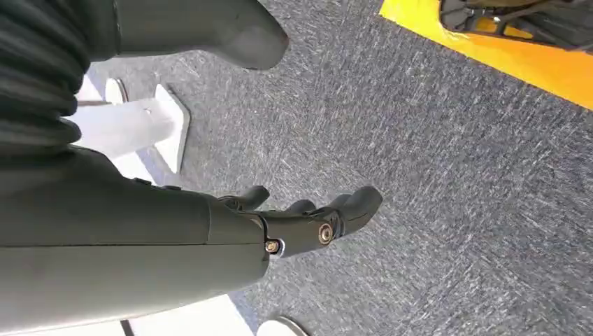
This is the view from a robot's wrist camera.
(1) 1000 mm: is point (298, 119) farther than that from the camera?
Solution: no
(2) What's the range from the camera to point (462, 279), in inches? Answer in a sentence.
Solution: Looking through the camera, point (462, 279) is about 23 in away.
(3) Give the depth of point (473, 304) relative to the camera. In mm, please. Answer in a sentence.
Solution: Point (473, 304) appears at a camera distance of 565 mm.
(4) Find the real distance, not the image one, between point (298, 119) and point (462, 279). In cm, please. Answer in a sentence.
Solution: A string stretched from point (298, 119) to point (462, 279) would measure 52 cm.
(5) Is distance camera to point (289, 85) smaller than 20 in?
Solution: no
